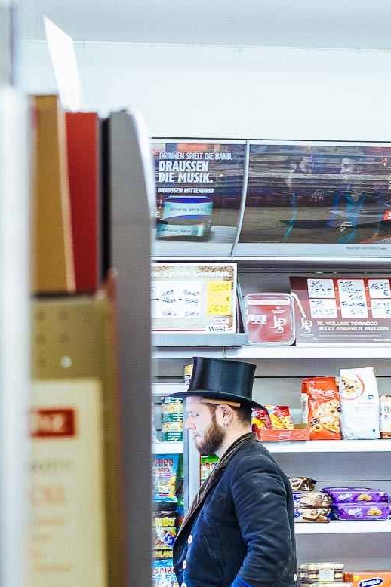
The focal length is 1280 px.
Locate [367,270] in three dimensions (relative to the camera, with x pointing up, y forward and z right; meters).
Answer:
(0.11, 6.23, 0.82)

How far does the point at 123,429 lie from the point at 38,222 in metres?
0.28

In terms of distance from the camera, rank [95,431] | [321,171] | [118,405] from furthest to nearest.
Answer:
1. [321,171]
2. [118,405]
3. [95,431]

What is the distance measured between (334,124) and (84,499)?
5.42 m

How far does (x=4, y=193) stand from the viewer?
0.46 metres

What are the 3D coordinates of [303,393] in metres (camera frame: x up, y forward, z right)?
(-0.47, 5.98, 0.50)

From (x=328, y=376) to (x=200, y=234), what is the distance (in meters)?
0.98

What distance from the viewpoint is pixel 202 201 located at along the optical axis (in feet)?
19.0

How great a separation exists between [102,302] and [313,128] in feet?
17.5

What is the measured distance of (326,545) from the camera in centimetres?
611

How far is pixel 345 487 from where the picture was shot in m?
6.11

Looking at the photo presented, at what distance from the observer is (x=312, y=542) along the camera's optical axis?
20.1ft

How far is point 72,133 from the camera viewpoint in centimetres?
112

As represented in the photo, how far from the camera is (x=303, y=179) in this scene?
582cm

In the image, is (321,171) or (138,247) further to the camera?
(321,171)

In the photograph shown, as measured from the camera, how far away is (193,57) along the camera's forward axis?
20.1 feet

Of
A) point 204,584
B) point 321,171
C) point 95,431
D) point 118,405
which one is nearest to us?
point 95,431

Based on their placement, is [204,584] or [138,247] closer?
[138,247]

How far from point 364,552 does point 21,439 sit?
19.1ft

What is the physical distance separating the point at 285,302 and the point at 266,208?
0.43m

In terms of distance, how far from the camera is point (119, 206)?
47.4 inches

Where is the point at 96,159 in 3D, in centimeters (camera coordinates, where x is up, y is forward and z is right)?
(12, 113, -9)

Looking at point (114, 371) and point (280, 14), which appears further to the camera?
point (280, 14)
